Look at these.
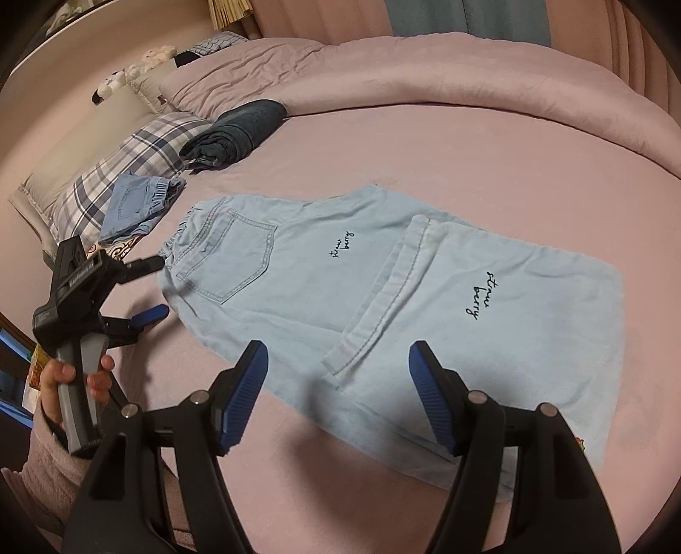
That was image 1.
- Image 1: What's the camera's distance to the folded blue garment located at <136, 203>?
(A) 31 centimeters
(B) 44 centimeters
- (B)
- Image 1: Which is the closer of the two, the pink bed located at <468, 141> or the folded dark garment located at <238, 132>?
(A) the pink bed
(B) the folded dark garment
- (A)
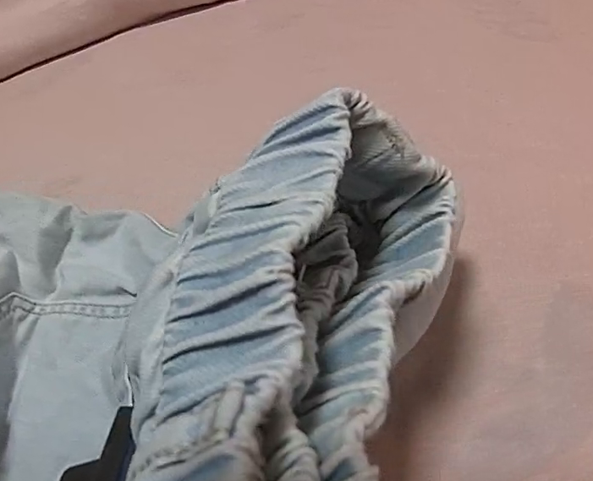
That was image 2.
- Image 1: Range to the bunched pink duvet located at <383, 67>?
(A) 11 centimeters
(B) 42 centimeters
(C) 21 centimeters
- (B)
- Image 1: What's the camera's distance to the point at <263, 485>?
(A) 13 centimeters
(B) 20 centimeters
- (A)
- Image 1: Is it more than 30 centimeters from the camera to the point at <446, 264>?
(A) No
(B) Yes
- (A)
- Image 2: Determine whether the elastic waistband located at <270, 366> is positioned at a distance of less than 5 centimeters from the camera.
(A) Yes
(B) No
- (B)
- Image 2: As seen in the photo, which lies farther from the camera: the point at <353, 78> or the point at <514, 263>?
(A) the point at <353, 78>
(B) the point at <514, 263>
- (A)
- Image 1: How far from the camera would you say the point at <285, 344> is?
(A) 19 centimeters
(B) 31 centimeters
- (A)
